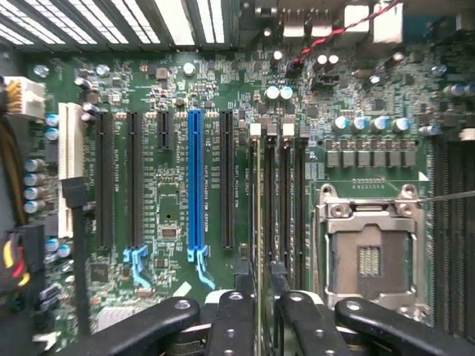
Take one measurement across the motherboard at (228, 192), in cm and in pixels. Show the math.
Physical size ≈ 27.7 cm
Endpoints: (27, 202), (440, 183)
Apparent size = √((440 - 27)² + (202 - 183)²) = 413 px
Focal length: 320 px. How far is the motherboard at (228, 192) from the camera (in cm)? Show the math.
Distance from the camera = focal length × physical size / apparent size = 320 × 27.7 / 413 = 21.5 cm
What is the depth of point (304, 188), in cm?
21.6
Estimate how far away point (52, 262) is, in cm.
20.9
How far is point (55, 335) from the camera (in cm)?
21.5
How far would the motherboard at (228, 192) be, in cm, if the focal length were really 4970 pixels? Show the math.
Distance from the camera = focal length × physical size / apparent size = 4970 × 27.7 / 413 = 333.3 cm
